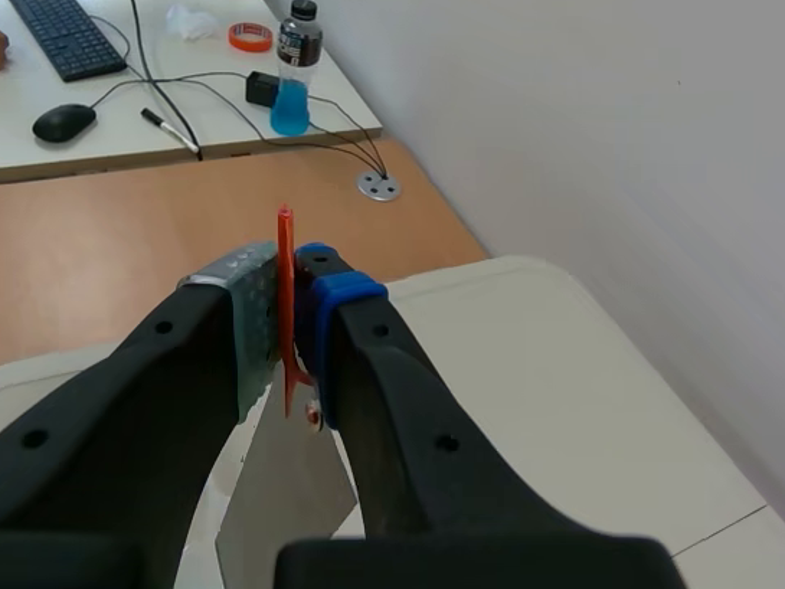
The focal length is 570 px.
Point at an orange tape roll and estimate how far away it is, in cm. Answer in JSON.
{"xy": [251, 38], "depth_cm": 117.0}
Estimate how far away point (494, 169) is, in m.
0.823
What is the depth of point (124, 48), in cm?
107.5
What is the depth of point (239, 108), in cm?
100.6
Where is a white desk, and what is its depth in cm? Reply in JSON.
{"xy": [199, 56], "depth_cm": 109.8}
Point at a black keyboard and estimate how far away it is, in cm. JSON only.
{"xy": [59, 26], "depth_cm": 106.7}
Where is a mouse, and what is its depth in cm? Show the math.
Position in the image: (64, 121)
Edge pixels: (36, 137), (94, 108)
Apparent size = √((94 - 36)² + (137 - 108)²) = 65 px
True size ≈ 10.3 cm
Depth = focal length × true size / apparent size = 570 × 10.3 / 65 = 90.3 cm
